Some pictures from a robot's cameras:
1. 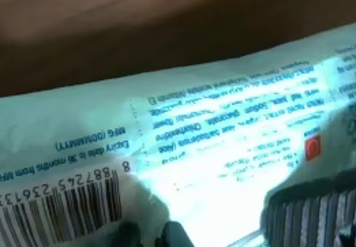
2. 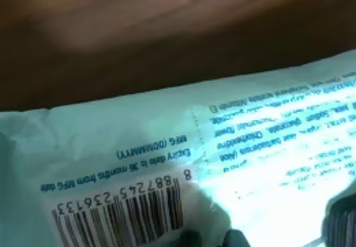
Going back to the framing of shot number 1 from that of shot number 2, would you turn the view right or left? right
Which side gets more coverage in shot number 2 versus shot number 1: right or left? left
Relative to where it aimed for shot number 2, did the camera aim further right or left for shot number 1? right
